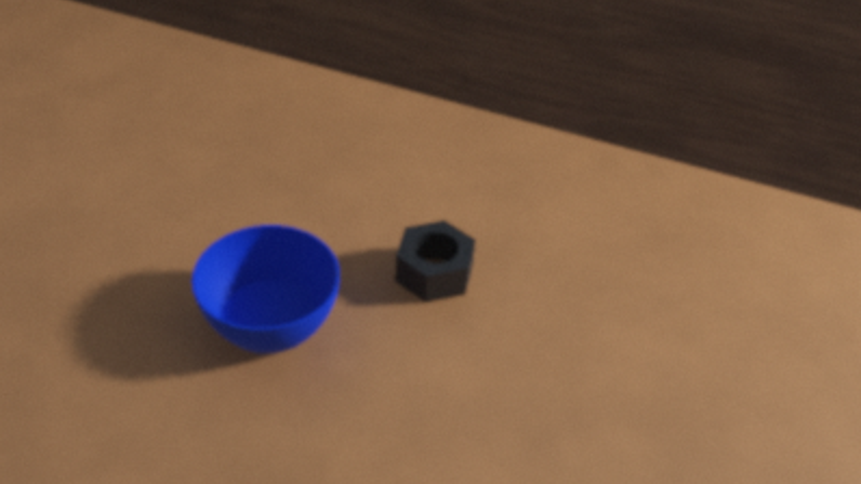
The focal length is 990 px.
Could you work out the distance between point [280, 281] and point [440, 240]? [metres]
0.090
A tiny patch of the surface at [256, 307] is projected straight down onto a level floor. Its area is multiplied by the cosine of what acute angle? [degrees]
0
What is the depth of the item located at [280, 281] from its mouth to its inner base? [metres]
0.029
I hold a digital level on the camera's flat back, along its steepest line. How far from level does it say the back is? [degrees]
47
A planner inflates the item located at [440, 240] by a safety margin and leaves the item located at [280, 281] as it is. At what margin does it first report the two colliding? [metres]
0.035
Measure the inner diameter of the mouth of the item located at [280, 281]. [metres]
0.072
